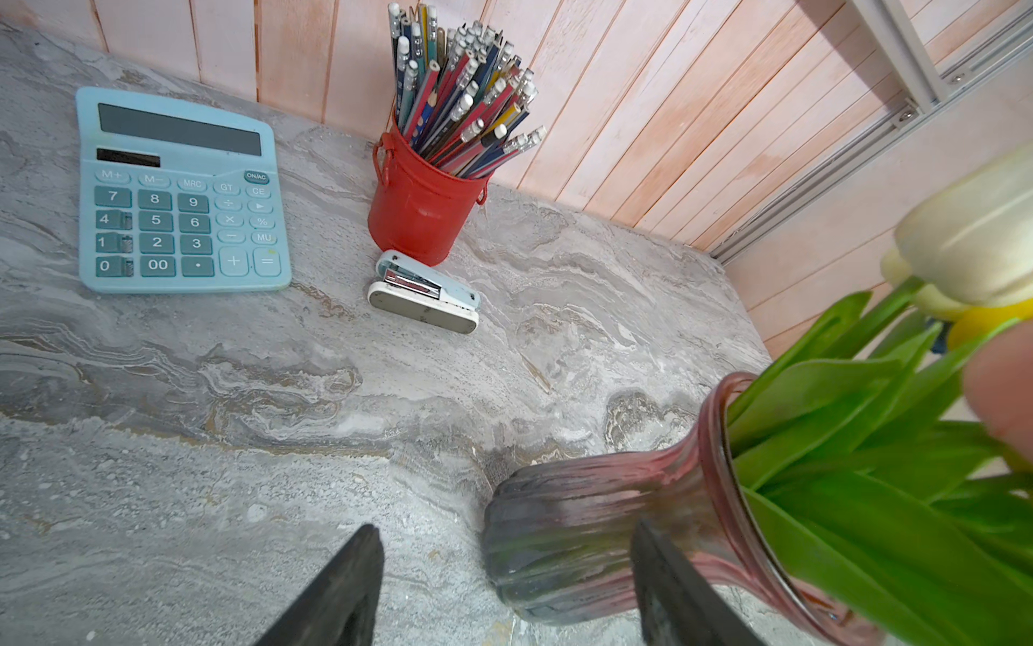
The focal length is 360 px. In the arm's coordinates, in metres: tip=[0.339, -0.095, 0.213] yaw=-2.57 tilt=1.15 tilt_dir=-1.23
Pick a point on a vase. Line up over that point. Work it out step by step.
Vase: pixel (565, 512)
Where the gripper would land: (367, 580)
Offset right in the image ≈ 0.090 m
Offset up in the image ≈ 0.030 m
Image right, in the arm's axes = (cos(yaw), sin(yaw)) = (cos(-2.57), sin(-2.57)) = (-0.841, -0.541)
Image up, in the arm's axes = (-sin(yaw), cos(yaw)) = (0.541, -0.841)
Move = offset right × image right + offset up × image up = 0.090 × (-0.841, -0.541) + 0.030 × (0.541, -0.841) = (-0.059, -0.074) m
Goal = tip + move = (0.339, -0.095) + (-0.059, -0.074) = (0.280, -0.169) m
Distance to move = √((-0.059)² + (-0.074)²) = 0.095 m
Lined up to begin with (within 0.02 m)? 0.095 ≥ 0.02, so no
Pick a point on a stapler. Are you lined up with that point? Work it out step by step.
Stapler: pixel (414, 292)
Where the gripper would land: (367, 580)
Offset right in the image ≈ -0.010 m, ignoring height (the point only appears right of the landing spot because of the viewpoint)
Offset up in the image ≈ 0.201 m
Image right, in the arm's axes = (cos(yaw), sin(yaw)) = (cos(-2.57), sin(-2.57)) = (-0.841, -0.541)
Image up, in the arm's axes = (-sin(yaw), cos(yaw)) = (0.541, -0.841)
Move = offset right × image right + offset up × image up = -0.010 × (-0.841, -0.541) + 0.201 × (0.541, -0.841) = (0.117, -0.164) m
Goal = tip + move = (0.339, -0.095) + (0.117, -0.164) = (0.456, -0.259) m
Distance to move = √(0.117² + (-0.164)²) = 0.201 m
Lined up (within 0.02 m)? 0.201 ≥ 0.02, so no
